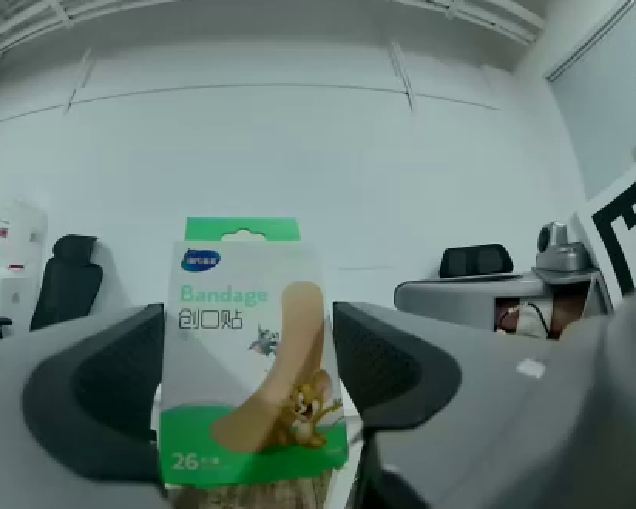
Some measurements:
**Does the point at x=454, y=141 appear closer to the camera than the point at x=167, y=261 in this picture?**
no

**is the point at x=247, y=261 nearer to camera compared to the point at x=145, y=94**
yes

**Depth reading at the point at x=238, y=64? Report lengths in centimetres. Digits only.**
113.0

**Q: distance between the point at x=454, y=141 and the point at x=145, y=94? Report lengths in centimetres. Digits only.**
210.8

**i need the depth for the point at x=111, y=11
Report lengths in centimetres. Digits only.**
60.0

